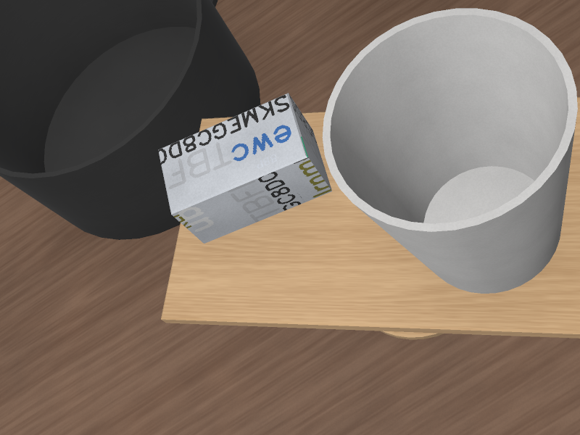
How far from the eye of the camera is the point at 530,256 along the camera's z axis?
1.168ft

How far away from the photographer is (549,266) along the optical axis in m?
0.388

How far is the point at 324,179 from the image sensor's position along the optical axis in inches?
16.97

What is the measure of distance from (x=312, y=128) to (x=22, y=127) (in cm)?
24.3

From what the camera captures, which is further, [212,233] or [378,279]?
[212,233]

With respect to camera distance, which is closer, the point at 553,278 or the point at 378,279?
the point at 553,278

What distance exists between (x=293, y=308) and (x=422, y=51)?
13.9cm

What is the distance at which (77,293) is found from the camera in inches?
22.48

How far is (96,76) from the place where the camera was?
2.097ft

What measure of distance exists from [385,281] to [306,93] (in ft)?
0.648

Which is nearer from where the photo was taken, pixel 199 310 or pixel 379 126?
pixel 379 126

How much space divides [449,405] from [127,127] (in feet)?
0.952

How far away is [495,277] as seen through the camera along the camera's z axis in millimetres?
365

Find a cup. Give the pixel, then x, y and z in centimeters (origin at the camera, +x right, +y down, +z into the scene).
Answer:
(459,143), at (7.6, -3.3, 40.0)

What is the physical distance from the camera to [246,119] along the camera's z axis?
1.410 ft

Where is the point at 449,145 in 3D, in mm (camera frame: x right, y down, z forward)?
(71, -32, 399)

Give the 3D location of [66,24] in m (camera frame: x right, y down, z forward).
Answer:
(-0.153, -0.133, 0.613)

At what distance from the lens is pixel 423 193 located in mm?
409
